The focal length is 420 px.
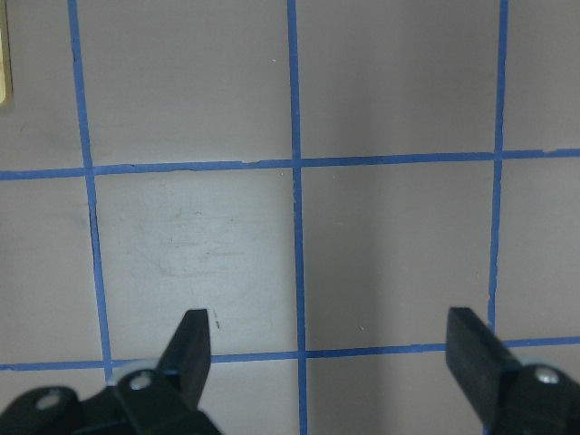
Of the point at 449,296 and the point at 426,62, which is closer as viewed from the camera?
the point at 426,62

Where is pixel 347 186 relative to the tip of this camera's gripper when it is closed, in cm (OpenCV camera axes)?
(4.7, -7.4, 34.0)

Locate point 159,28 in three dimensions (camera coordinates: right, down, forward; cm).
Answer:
(-15.2, -20.6, 46.4)

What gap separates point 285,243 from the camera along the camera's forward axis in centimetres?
50.7

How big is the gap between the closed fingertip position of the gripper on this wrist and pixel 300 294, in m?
0.363

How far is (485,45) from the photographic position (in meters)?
0.480

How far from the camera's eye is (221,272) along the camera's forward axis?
20.06 inches

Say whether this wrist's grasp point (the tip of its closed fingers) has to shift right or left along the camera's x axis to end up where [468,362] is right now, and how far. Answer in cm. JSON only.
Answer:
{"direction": "right", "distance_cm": 4.0}

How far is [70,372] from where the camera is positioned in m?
0.521

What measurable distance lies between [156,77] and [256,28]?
0.408 feet

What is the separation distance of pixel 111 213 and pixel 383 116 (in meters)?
0.335

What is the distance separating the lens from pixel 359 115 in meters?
0.487

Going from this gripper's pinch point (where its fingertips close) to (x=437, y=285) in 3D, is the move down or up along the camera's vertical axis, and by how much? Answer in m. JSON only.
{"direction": "down", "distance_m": 0.046}

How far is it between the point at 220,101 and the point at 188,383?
40.5 cm

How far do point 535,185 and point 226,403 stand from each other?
0.466 metres

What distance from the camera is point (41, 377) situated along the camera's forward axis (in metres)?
0.521

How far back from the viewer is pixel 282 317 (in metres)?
0.521

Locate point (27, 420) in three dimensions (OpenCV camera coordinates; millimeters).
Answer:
(-56, 43, 88)

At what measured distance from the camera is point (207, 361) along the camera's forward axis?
14.3 centimetres

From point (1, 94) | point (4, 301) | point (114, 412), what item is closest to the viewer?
point (114, 412)

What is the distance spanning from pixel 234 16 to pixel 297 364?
0.417m

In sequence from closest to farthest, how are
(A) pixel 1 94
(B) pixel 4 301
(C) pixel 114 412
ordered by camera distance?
(C) pixel 114 412, (A) pixel 1 94, (B) pixel 4 301

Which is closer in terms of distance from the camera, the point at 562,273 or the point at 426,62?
the point at 426,62

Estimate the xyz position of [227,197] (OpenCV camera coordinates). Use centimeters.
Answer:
(-8.1, -2.2, 49.6)

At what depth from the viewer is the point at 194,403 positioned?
124mm

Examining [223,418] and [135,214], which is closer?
[135,214]

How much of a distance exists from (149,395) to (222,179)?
1.343ft
